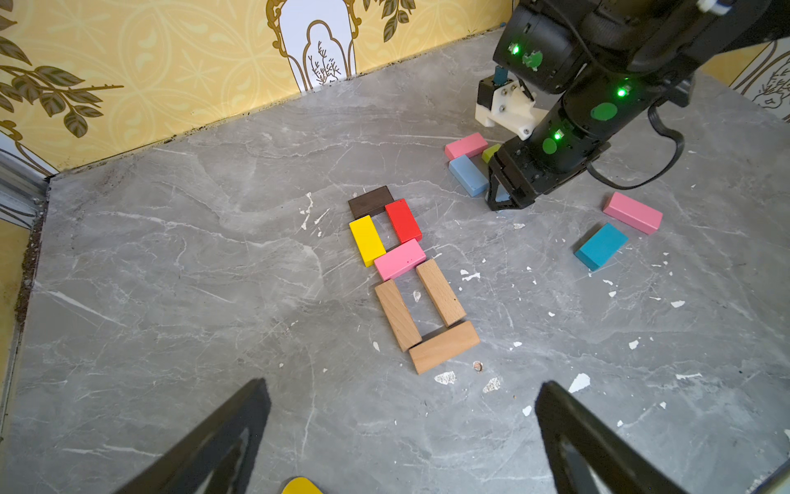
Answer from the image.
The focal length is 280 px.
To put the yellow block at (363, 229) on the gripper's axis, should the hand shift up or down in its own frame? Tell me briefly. Shift down.
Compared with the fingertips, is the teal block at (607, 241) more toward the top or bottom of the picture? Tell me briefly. The teal block at (607, 241) is closer to the top edge than the fingertips.
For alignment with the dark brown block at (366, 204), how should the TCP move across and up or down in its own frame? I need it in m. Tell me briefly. Move 0.043 meters to the left and 0.046 meters down.
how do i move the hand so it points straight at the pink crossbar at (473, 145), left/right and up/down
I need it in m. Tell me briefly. Jog 0.116 meters to the right and 0.016 meters up.
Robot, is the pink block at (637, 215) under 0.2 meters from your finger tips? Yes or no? No.
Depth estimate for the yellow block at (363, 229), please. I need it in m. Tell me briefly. Close to 0.364 meters.
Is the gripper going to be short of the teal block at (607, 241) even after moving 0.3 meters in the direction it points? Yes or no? No.
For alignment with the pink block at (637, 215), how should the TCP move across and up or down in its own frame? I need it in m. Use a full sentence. Move the gripper 0.309 meters to the right and 0.047 meters down.
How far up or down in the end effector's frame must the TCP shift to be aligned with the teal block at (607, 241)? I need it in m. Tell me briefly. The gripper should go 0.068 meters down.
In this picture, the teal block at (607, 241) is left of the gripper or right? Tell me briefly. From what I can see, right.
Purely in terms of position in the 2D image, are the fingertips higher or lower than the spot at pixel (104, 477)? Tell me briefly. In the 2D image, the fingertips appear higher than the spot at pixel (104, 477).
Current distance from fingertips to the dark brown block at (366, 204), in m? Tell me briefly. About 0.305 meters straight-line.
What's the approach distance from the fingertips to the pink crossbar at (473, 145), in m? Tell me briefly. 0.375 meters along the approach axis.
